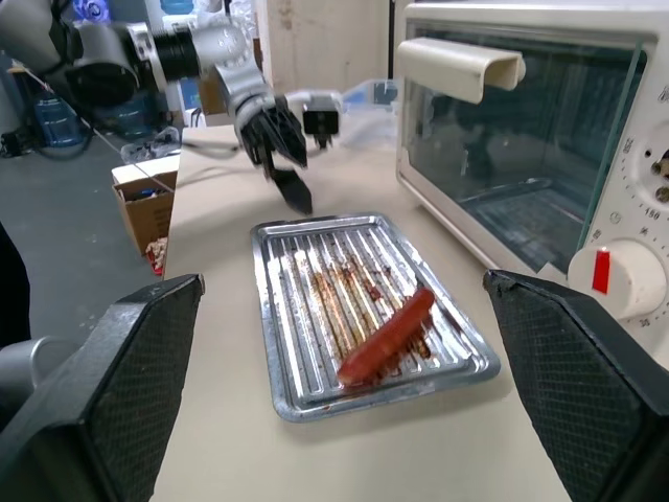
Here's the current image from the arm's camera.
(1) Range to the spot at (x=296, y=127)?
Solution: 42.6 centimeters
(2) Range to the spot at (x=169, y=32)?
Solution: 42.1 centimeters
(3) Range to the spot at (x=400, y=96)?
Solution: 42.8 centimeters
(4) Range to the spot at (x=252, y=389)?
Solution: 26.3 centimeters
